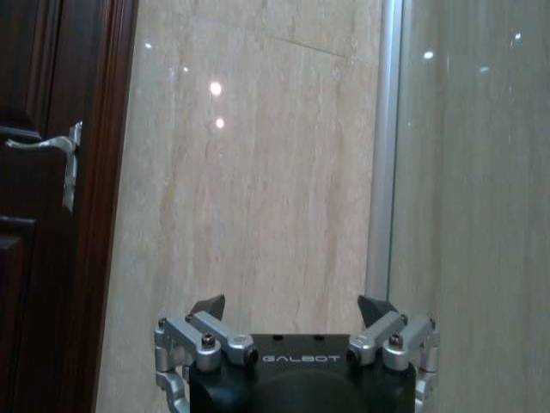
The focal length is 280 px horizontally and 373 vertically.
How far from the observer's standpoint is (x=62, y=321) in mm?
560

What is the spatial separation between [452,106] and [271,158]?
330 mm

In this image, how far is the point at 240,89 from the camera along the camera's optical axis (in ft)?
1.753

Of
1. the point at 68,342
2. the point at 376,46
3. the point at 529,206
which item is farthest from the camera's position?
the point at 376,46

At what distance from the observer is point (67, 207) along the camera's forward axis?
567 mm

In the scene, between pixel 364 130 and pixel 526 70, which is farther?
pixel 364 130

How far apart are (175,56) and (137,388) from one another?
45.9 cm

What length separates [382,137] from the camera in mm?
576

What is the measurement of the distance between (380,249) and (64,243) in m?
0.650

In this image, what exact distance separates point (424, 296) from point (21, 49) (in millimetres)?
877

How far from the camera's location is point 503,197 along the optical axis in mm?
381

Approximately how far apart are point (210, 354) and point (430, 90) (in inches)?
22.47

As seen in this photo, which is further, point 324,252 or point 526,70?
point 324,252

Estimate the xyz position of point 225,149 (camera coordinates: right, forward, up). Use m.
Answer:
(-0.099, 0.527, 0.091)

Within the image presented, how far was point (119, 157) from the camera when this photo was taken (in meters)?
0.487

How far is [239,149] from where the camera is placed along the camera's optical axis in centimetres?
53.1

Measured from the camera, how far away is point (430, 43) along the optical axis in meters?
0.544

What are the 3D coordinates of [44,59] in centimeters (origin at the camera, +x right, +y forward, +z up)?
(-48.5, 57.0, 24.0)

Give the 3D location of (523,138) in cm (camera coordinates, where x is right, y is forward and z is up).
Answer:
(32.2, 36.0, 7.4)

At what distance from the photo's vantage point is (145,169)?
505 mm

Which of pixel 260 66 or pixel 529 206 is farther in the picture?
pixel 260 66

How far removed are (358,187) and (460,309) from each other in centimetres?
23.6

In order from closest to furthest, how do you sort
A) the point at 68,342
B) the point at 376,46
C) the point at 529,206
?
the point at 529,206, the point at 68,342, the point at 376,46
